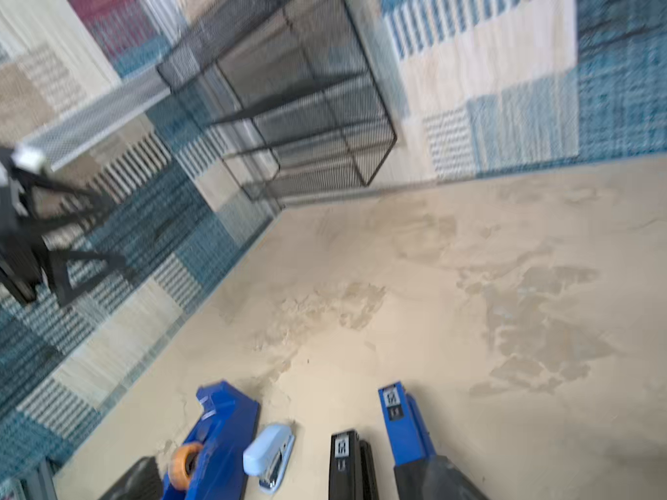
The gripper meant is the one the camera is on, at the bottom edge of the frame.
The off-center distance of the small pale-blue plastic stapler from the gripper centerline is 2.4 centimetres to the left.
The remaining forward travel before the fingers are even with the small pale-blue plastic stapler is 16.5 centimetres.
